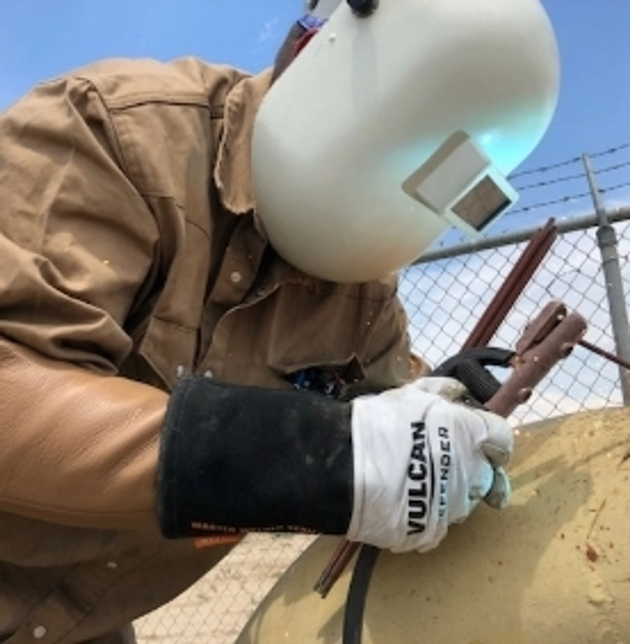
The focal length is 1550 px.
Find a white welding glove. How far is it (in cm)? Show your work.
Location: (423, 464)
Edge pixels: (363, 542), (464, 388)
Span in the image = √((464 − 363)² + (542 − 388)²) = 184 px
Actual span ≈ 13.1 cm
Distance = focal length × actual span ÷ span in the image = 1550 × 13.1 ÷ 184 = 110.4 cm
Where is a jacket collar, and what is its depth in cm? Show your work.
Location: (239, 142)
Edge pixels: (230, 209), (249, 76)
Span in the image = √((249 − 230)² + (209 − 76)²) = 134 px
Actual span ≈ 11.8 cm
Distance = focal length × actual span ÷ span in the image = 1550 × 11.8 ÷ 134 = 136.5 cm
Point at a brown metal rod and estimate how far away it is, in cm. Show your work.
Location: (474, 340)
Edge pixels: (320, 592), (554, 221)
Span in the image = √((554 − 320)² + (592 − 221)²) = 439 px
Actual span ≈ 34.6 cm
Distance = focal length × actual span ÷ span in the image = 1550 × 34.6 ÷ 439 = 122.2 cm
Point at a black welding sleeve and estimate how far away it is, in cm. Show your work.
Location: (253, 460)
Edge pixels: (161, 457), (352, 466)
Span in the image = √((352 − 161)² + (466 − 457)²) = 191 px
Actual span ≈ 13.6 cm
Distance = focal length × actual span ÷ span in the image = 1550 × 13.6 ÷ 191 = 110.4 cm
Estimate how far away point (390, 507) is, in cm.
109.5
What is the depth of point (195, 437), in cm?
110.7
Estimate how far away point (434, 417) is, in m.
1.103
